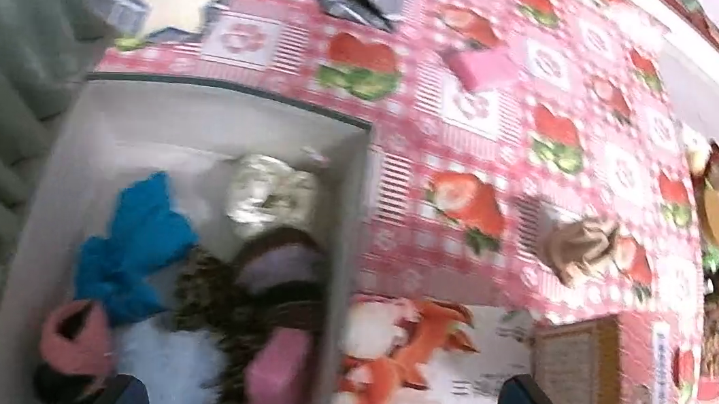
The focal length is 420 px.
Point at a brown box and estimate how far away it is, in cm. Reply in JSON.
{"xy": [585, 375], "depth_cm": 22.4}
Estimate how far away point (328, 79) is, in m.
0.38
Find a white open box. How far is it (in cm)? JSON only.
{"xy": [92, 151], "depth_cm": 28.0}
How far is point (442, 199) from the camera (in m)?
0.37
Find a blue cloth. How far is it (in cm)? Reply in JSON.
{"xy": [139, 239], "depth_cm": 27.1}
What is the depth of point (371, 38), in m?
0.40
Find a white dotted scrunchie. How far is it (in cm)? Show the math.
Location: (269, 195)
Opposite edges: (227, 193), (315, 209)
Size in the image = sqrt((315 - 227)^2 + (209 - 193)^2) = 89 px
Real size ≈ 6.3 cm
Distance from the camera = focal length * real size / size in the image = 420 * 6.3 / 89 = 29.7 cm
